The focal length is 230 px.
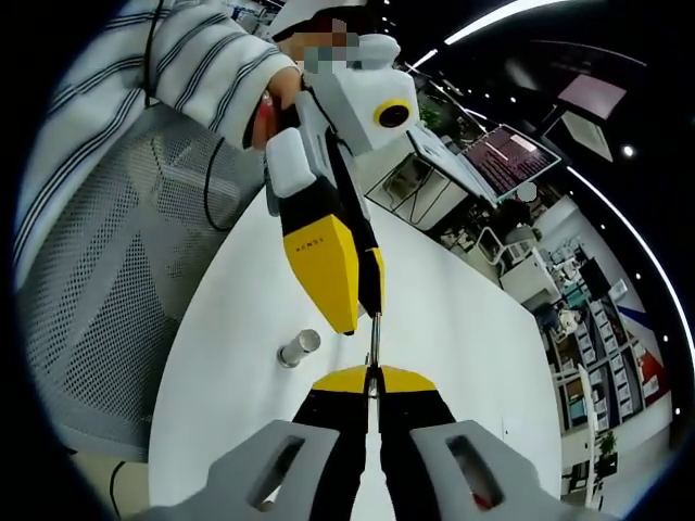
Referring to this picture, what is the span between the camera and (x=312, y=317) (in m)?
0.264

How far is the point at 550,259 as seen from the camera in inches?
150.91

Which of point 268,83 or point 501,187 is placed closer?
point 268,83

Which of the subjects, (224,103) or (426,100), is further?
(426,100)

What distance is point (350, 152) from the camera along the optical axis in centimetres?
16.7

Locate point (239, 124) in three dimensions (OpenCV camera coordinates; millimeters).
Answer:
(-85, -98, 120)

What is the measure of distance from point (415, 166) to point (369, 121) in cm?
229.5

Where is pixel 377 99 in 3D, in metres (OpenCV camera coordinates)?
(0.010, -0.104, 0.117)

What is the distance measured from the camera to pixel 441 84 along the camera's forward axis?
3713 mm

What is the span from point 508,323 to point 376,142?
69.2 cm

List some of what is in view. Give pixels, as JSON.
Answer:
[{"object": "thin cotter pin", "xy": [374, 346]}, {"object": "mesh chair", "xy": [108, 271]}]

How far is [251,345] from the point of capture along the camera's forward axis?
202 mm

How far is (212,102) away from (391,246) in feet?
1.281

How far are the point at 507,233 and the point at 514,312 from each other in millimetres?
1547

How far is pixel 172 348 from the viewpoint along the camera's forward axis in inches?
5.86

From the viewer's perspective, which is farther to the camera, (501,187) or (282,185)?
(501,187)

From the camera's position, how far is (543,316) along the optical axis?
2707mm

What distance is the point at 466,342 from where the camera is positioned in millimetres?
413
